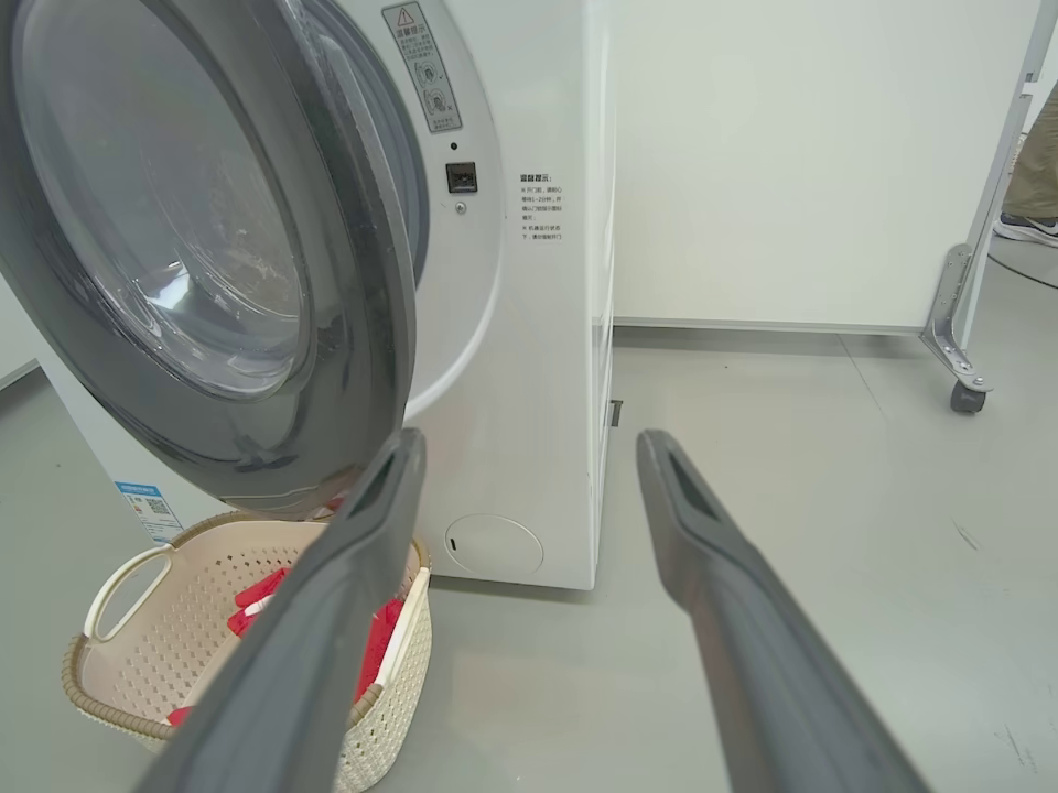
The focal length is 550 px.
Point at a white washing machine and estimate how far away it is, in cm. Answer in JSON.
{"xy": [285, 183], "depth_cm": 24.5}
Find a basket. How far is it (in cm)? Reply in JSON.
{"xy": [139, 667], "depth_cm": 48.1}
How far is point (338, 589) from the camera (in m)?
0.071
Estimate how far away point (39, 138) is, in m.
0.422
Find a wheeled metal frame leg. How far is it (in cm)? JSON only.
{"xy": [937, 337], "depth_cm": 91.8}
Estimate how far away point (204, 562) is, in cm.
55.8
